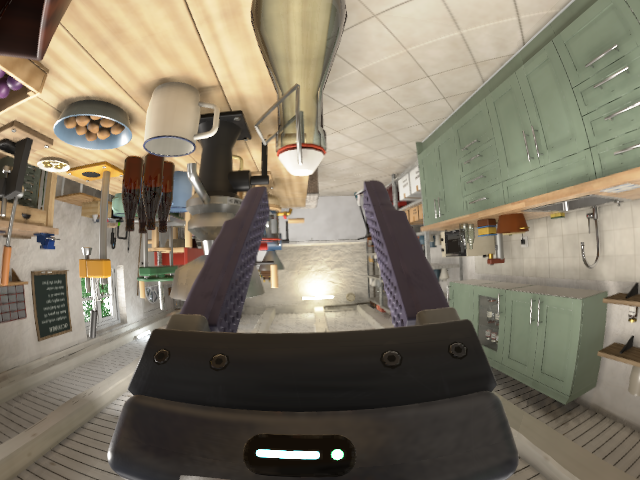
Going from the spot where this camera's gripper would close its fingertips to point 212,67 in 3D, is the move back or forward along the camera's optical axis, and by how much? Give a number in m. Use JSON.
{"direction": "forward", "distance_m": 0.233}

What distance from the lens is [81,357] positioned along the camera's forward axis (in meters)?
2.213

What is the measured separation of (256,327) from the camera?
4039 mm

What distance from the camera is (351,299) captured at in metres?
5.691

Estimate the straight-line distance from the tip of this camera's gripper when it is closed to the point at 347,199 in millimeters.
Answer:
5113

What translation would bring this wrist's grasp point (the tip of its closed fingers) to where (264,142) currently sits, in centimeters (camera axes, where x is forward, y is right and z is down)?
(0.9, -3.3, -3.7)

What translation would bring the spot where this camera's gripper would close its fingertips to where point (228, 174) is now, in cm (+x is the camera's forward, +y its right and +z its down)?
(42.8, -19.4, -11.5)

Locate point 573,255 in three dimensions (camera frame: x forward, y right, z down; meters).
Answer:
(1.421, 1.688, 0.103)

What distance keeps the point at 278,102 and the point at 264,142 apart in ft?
0.106

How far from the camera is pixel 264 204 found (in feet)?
0.511

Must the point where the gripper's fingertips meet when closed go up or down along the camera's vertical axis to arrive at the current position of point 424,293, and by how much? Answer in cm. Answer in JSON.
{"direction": "down", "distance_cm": 4.2}

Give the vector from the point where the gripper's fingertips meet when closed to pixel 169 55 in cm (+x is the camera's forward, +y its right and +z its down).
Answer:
(17.7, -22.9, -25.8)

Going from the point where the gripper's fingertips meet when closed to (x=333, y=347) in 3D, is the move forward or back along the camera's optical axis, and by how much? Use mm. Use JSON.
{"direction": "back", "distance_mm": 107}

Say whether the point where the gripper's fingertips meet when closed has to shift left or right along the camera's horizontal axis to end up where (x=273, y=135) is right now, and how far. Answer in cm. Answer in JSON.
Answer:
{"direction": "left", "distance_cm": 2.8}

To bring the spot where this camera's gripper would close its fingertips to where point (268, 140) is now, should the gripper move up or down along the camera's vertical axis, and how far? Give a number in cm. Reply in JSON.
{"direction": "up", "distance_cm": 3.9}

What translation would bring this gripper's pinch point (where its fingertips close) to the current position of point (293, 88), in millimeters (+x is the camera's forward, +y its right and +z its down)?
(-17, -12, -60)

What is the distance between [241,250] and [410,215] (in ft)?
11.832

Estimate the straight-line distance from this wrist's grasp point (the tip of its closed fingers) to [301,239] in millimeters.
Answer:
4947

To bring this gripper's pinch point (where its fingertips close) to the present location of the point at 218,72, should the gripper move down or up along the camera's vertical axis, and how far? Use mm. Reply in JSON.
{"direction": "up", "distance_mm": 257}
